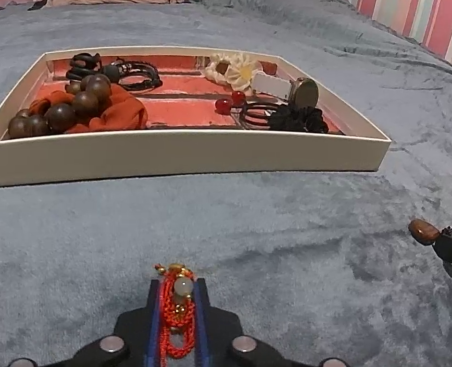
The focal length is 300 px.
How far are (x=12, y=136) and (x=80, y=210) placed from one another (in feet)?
0.295

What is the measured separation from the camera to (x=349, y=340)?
12.1 centimetres

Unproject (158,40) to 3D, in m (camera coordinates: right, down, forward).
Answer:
(-0.121, -0.282, 0.518)

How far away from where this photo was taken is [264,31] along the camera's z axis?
850 mm

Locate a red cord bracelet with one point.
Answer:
(176, 320)

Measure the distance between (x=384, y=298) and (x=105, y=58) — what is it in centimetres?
38.2

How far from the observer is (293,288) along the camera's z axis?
141 millimetres

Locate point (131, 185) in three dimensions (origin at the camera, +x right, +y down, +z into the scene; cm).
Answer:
(-5.9, 0.1, 17.8)

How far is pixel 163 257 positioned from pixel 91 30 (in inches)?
25.01

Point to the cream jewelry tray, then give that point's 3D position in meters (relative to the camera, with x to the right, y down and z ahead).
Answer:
(176, 157), at (-0.032, -0.017, 0.186)

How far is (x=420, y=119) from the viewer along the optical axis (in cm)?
44.8

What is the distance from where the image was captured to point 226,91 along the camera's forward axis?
0.338m

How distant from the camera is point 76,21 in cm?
66.2

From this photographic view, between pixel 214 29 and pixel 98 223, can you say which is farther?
pixel 214 29

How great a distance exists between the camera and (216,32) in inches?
26.14

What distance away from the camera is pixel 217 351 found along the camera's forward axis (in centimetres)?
6.9

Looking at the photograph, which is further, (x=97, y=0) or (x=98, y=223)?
(x=97, y=0)

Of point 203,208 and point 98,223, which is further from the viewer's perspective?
point 203,208

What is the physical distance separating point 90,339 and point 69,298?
23 mm
